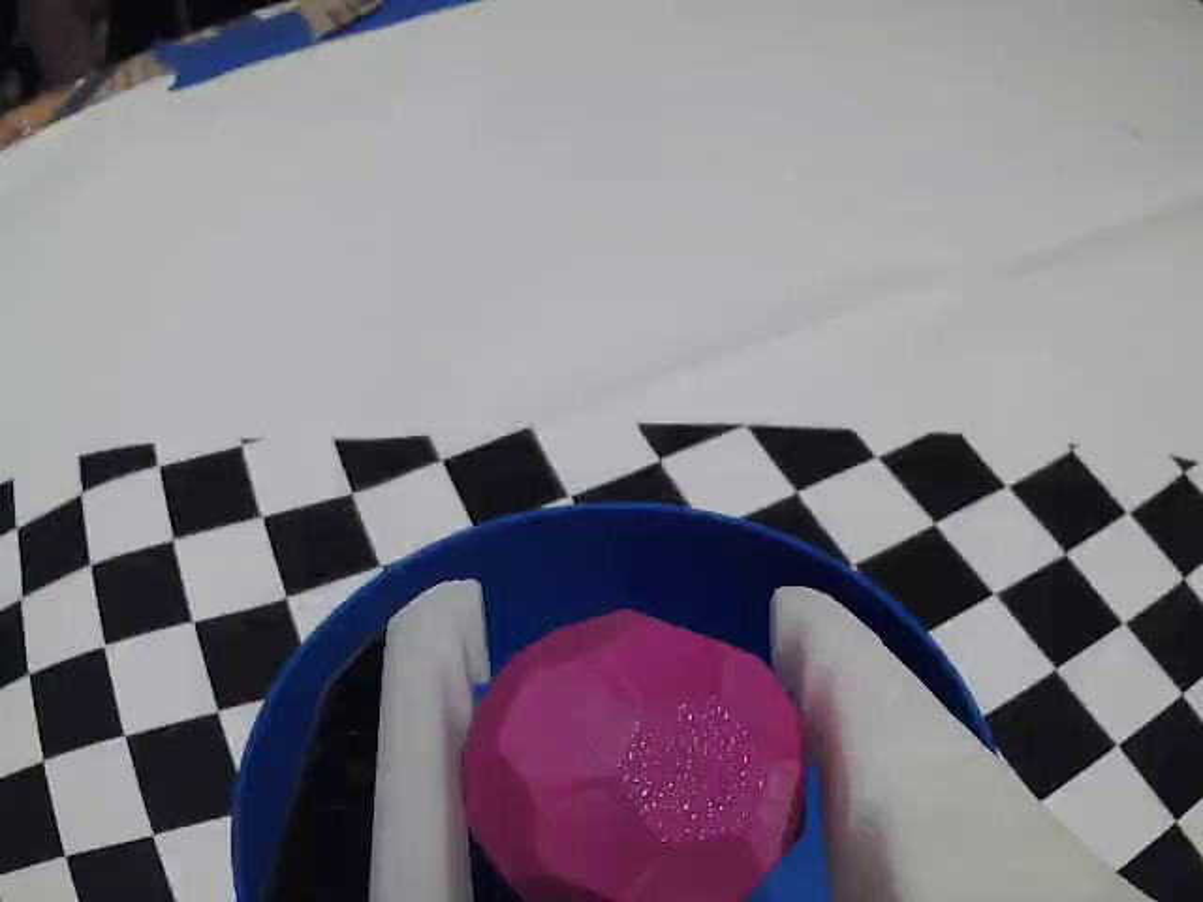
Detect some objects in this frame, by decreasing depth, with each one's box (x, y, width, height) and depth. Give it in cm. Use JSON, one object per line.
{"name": "blue tape", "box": [156, 0, 314, 90], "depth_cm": 34.3}
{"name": "black and white checkerboard", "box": [0, 425, 1203, 477], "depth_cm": 17.4}
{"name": "blue bowl", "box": [233, 504, 759, 398], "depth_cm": 15.8}

